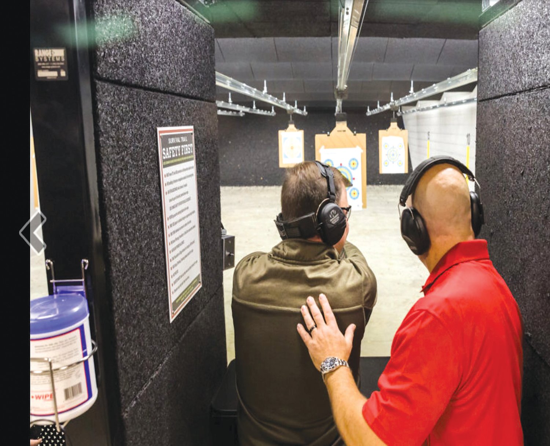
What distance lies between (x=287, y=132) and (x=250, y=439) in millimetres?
9331

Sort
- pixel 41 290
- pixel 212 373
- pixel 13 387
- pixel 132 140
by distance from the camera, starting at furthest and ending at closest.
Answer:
pixel 41 290
pixel 212 373
pixel 132 140
pixel 13 387

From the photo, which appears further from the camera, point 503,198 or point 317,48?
point 317,48

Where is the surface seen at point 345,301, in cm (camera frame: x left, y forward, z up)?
(-21, 137, -23)

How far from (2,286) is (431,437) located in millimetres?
1006

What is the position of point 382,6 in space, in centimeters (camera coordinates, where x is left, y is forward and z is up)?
(-86, 371, 174)

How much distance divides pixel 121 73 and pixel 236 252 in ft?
15.1

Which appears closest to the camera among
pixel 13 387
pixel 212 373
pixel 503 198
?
pixel 13 387

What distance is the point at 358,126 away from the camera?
13438 mm

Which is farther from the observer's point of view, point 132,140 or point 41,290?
point 41,290

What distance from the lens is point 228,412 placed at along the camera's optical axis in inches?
69.2

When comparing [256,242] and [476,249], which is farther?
[256,242]

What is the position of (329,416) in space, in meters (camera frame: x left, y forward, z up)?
(-0.17, 1.46, -0.61)

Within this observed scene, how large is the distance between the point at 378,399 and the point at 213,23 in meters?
3.89

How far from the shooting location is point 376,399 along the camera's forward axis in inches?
42.3

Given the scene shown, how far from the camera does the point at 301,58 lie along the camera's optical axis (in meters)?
5.77

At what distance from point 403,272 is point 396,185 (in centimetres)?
863

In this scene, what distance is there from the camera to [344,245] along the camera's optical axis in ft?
6.19

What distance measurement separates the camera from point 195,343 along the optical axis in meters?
1.60

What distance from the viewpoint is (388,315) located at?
12.3 ft

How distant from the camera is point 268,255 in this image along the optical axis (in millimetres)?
1500

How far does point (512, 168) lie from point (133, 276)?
1116mm

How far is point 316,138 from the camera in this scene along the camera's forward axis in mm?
5152
